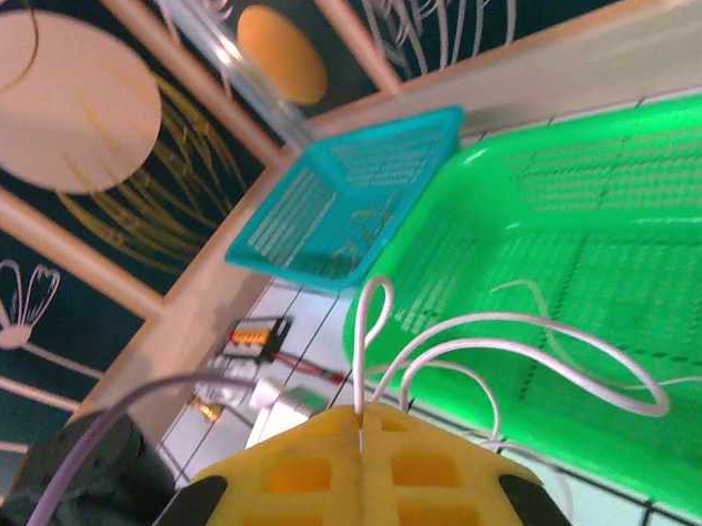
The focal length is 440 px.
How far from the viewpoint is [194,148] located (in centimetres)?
75.8

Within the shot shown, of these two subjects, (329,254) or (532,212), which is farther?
(329,254)

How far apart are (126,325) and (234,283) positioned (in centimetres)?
19.5

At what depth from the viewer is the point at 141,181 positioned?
27.91 inches

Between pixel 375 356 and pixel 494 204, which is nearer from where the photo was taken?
pixel 375 356

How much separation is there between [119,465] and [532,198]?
40.3cm

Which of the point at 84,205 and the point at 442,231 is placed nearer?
the point at 442,231

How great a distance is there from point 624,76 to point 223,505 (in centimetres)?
55.6

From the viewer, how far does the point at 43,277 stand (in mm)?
634

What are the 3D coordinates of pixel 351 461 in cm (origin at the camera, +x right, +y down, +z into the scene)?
(0.0, 3.1, 6.7)

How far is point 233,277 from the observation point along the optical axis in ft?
2.658

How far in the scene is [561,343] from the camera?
0.353m

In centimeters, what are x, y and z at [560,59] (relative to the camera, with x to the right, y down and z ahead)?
(23.1, -22.5, 48.4)

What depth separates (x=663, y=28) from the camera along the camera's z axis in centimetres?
40.9

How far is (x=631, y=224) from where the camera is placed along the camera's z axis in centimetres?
37.9

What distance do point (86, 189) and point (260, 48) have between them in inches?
14.22

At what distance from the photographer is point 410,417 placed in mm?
83

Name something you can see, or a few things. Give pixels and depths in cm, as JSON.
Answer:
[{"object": "teal basket", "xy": [350, 196], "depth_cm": 76.1}, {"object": "power strip", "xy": [252, 335], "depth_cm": 64.4}]
